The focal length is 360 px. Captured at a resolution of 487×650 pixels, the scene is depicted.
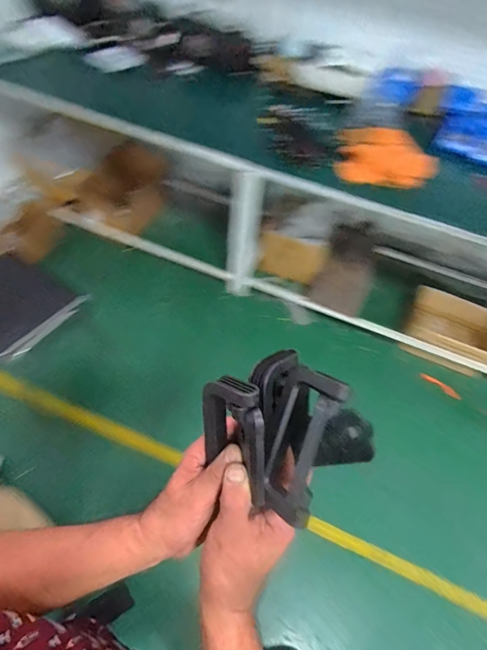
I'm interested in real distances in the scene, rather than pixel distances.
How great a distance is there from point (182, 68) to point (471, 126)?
126.0cm

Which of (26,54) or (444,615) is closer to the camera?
(444,615)

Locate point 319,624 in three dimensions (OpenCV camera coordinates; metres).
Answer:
(0.255, 1.002, 1.215)

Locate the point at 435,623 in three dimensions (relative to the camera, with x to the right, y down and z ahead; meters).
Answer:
(0.645, 1.003, 1.219)

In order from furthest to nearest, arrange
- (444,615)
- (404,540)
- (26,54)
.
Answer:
(404,540)
(26,54)
(444,615)

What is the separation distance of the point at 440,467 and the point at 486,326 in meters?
0.735

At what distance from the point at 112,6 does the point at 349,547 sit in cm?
242.8

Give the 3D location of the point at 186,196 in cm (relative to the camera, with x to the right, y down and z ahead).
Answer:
(-33.6, -76.1, 215.6)

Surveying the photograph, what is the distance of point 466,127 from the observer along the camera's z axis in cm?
139.7

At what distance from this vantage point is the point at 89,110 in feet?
5.426

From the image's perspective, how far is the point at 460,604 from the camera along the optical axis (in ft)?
4.025

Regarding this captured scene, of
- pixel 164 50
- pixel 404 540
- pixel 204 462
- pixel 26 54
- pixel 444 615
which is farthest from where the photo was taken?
pixel 404 540

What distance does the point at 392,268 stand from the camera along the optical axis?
1.797 metres

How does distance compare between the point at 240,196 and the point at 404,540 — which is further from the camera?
the point at 404,540

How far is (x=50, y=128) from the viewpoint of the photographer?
5.423ft

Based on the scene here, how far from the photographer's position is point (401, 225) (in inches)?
66.66

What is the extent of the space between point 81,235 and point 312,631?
1.977 meters

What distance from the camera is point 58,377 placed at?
187.6 cm

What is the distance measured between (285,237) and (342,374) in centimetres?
72.9

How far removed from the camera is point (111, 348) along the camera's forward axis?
6.331ft

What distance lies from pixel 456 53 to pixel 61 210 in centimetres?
194.6

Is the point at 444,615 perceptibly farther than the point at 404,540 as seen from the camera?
No

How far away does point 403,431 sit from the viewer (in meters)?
1.823
